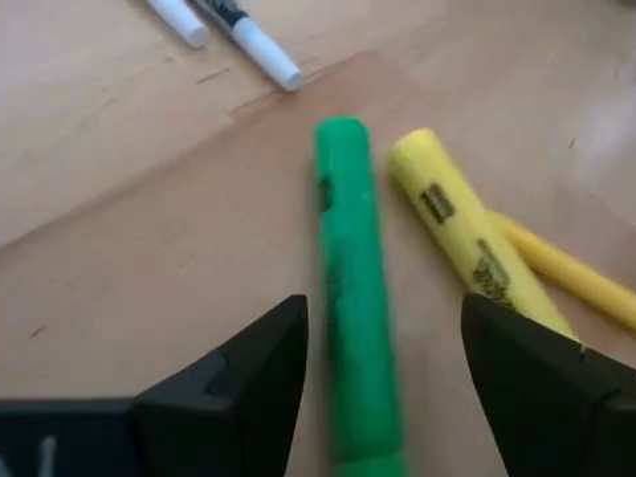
**Question:** What's the distance from my viewpoint to the chunky yellow marker at (x=465, y=245)?
**Answer:** About 124 mm.

**Question:** Need the closer of the spot at pixel (x=475, y=85) and the green marker at (x=353, y=265) to the camera.
**Answer:** Should be the green marker at (x=353, y=265).

**Question:** How much extra distance from the camera does the spot at pixel (x=513, y=257) have compared with the spot at pixel (x=206, y=374)?
**Answer:** Depth difference is 55 mm.

**Question:** Which one is closer to the lens, the spot at pixel (x=399, y=170) or the spot at pixel (x=312, y=69), in this image?
**Answer:** The spot at pixel (x=399, y=170), I think.

**Question:** The spot at pixel (x=143, y=24) is how far from the camera?
**Answer:** Depth: 160 mm.

